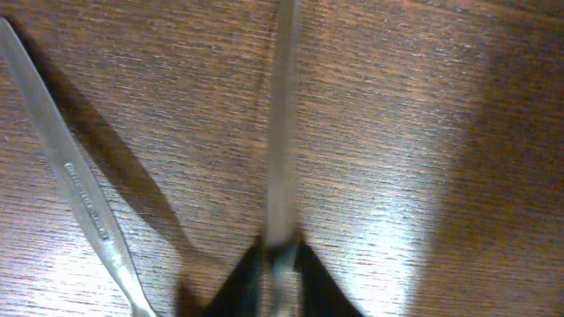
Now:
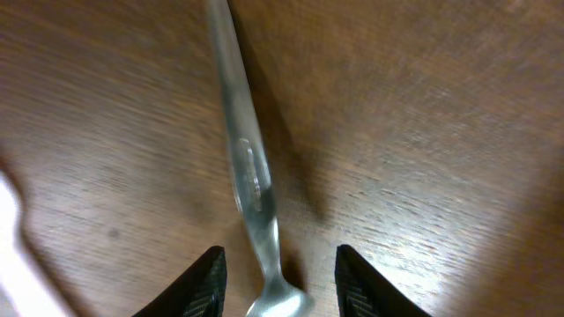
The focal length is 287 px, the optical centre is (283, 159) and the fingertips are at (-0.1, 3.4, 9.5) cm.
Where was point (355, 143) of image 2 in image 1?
[200, 145]
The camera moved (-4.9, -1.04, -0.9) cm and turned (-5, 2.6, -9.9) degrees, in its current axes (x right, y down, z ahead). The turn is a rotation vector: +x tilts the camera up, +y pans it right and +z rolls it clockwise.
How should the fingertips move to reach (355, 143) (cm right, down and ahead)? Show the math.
In image 1: (200, 145)
Lens distortion: small
Without the rotation = (200, 145) rotated by (5, -2.6, 9.9) degrees = (191, 104)
Shift in x = 191 - 355 = -164 px
Pixels from centre = 191 - 283 = -92 px
Depth = (focal length × move right - pixels from centre × move ahead) / shift = (287 × (-4.9) - (-92) × (-0.9)) / (-164) = (-1406.3 - 82.8) / (-164) = -1489.1 / (-164) = 9.1 cm
Right of the camera = (x - centre x) × depth / focal length = (355 - 283) × 9.1 / 287 = 2.3 cm
Down from the camera = (y - centre y) × depth / focal length = (143 - 159) × 9.1 / 287 = -0.5 cm
From the fingertips = (right, down, depth) - fingertips = (2.3, -0.5, 9.1) - (-0.1, 3.4, 9.5) = (2.4, -3.9, -0.4) cm
Would the fingertips close on that exact spot? no
